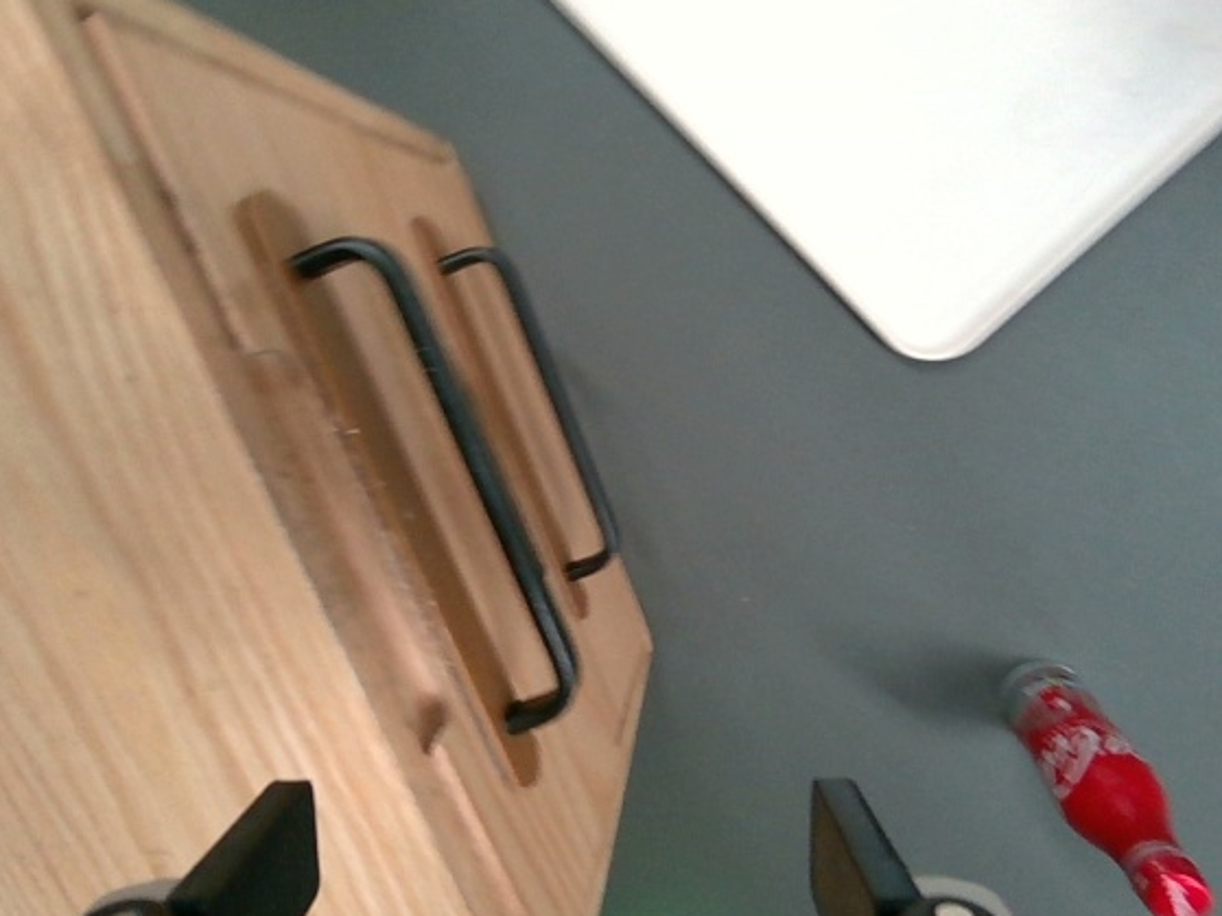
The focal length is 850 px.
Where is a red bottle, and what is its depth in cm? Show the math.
Location: (1109, 792)
Edges: (1071, 825), (1146, 765)
Size in the image = √((1146 − 1071)² + (825 − 765)²) = 96 px
True size ≈ 5.1 cm
Distance from the camera = focal length × true size / size in the image = 850 × 5.1 / 96 = 45.2 cm
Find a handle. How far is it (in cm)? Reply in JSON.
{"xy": [337, 254], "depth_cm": 24.8}
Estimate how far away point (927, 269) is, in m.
0.489
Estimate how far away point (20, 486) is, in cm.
22.4
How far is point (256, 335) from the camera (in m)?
0.226
